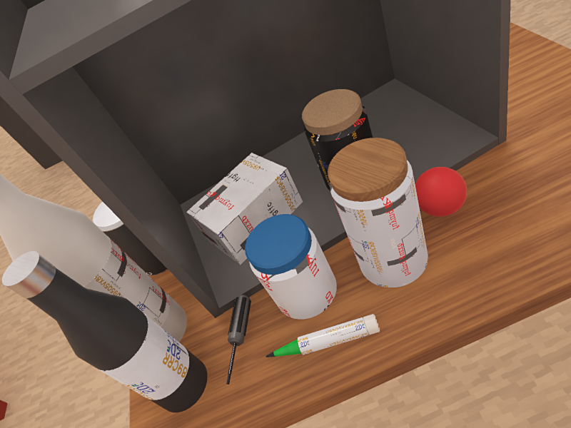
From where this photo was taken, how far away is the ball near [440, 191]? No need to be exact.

Looks like 45 cm.

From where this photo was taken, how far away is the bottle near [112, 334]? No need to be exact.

Looks like 34 cm.

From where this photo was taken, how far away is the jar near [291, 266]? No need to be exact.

Looks like 39 cm.

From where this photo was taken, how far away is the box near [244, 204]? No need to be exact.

Looks like 50 cm.

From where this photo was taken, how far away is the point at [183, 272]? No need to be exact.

Looks like 44 cm.

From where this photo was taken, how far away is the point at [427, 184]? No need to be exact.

Looks like 46 cm.

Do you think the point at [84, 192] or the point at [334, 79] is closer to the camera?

The point at [334, 79] is nearer the lens.

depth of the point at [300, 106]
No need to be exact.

I'd say 64 cm.

